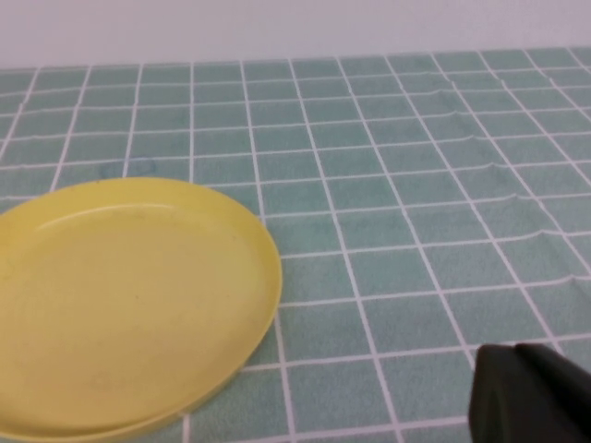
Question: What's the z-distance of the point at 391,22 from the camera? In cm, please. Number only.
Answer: 48.3

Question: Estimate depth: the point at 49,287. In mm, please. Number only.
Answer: 300

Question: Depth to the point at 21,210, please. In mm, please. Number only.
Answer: 331

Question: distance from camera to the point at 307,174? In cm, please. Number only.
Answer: 37.7

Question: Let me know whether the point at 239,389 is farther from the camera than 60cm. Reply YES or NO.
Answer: NO

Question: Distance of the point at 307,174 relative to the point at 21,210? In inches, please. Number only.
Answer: 7.0

